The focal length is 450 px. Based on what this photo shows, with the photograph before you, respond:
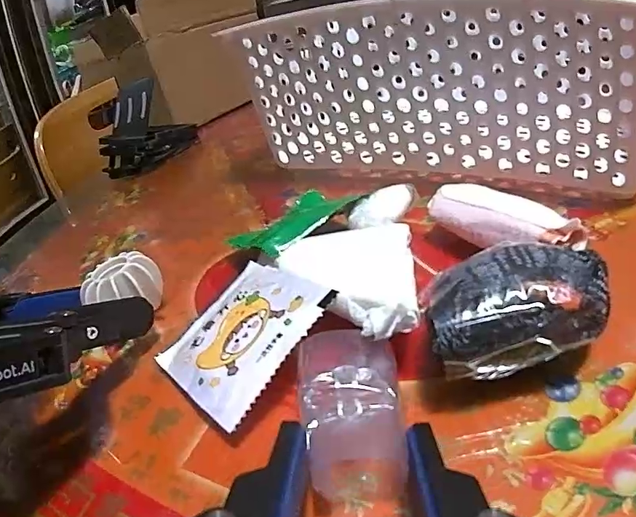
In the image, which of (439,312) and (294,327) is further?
(294,327)

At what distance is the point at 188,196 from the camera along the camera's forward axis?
370 millimetres

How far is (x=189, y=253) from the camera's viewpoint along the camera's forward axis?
28.2 cm

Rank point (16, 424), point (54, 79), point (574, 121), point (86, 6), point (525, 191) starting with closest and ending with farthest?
point (16, 424) < point (574, 121) < point (525, 191) < point (54, 79) < point (86, 6)

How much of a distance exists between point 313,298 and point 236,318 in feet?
0.117

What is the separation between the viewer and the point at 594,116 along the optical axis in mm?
197

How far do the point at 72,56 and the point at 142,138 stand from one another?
5.308ft

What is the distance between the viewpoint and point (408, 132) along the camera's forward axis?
26.3 centimetres

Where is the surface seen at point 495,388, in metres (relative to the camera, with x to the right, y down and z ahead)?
(0.063, 0.045, 0.145)

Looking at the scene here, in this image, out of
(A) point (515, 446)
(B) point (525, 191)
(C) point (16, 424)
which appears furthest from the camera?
(B) point (525, 191)

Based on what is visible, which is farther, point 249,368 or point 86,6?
point 86,6

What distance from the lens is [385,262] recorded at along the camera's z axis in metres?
0.172

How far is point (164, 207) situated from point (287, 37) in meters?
0.179

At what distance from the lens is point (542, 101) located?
0.209 meters

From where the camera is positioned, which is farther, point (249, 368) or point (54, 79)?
point (54, 79)

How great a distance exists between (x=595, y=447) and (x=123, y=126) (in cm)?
52.9

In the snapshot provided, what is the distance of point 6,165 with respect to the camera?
0.917m

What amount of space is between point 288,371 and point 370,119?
16.9 centimetres

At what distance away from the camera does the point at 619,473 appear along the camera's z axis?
0.337ft

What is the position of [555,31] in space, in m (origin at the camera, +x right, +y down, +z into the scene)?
(0.113, -0.118, 0.179)

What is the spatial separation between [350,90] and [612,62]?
0.153 metres

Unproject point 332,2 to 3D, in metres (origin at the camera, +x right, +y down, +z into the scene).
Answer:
(0.015, -0.416, 0.638)

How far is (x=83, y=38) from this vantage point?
142.9 centimetres
